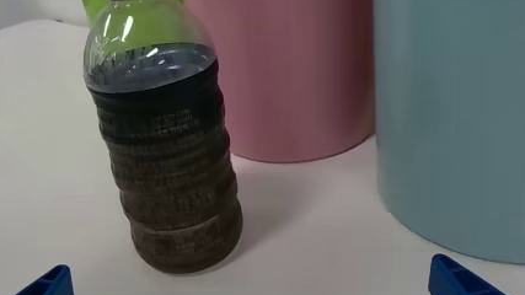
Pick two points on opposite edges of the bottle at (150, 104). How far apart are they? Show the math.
Physical size ≈ 6.3 cm
Opposite edges: (98, 113), (220, 93)
Size in pixels = √((220 - 98)² + (113 - 93)²) = 124 px
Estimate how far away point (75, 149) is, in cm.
43.9
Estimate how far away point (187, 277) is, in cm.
28.2
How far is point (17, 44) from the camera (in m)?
0.785
